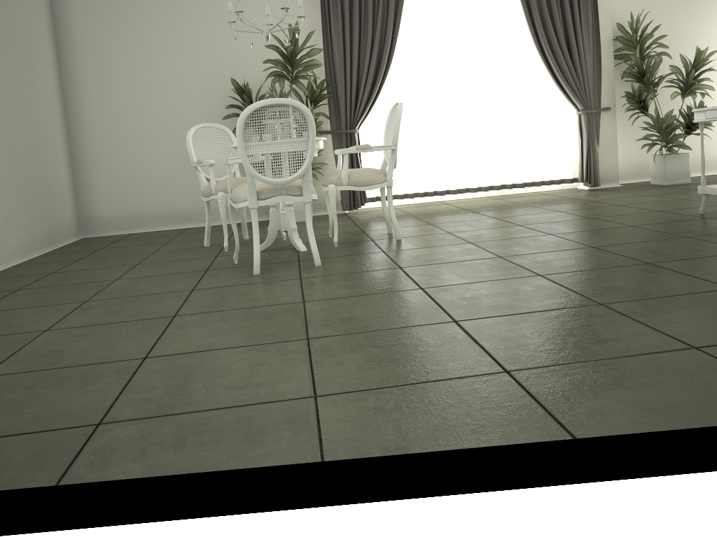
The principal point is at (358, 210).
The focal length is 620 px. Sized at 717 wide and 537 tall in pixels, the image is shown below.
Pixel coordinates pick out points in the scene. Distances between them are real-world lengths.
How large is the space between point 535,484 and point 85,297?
2.92m

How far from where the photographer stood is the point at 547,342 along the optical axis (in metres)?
2.12

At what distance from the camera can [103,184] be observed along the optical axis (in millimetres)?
6919

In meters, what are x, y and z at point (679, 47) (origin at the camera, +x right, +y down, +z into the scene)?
(4.09, -2.08, 7.88)

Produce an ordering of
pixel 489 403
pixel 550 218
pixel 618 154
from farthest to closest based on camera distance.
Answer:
1. pixel 618 154
2. pixel 550 218
3. pixel 489 403

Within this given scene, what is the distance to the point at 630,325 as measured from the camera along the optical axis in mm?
2222

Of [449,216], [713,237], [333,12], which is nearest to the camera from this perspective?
[713,237]

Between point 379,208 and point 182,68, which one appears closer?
point 182,68

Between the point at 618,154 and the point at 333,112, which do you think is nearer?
the point at 333,112

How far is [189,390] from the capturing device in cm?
195

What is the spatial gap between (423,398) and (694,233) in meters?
2.99

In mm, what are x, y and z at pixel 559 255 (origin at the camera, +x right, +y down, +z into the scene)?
(1174, 265, 3605)

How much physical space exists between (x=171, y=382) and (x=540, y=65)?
6430 mm

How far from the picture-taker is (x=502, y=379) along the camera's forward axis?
1.83m

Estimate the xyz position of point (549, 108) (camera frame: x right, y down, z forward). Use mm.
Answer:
(2263, -1204, 7331)

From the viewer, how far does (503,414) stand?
160 centimetres

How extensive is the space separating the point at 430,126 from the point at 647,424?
5999 millimetres

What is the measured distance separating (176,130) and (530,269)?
4865 millimetres

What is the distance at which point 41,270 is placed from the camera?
4.73 m

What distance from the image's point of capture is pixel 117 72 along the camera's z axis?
684 centimetres

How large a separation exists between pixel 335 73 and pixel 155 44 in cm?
202

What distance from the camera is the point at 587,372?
5.99 feet

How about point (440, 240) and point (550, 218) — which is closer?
point (440, 240)
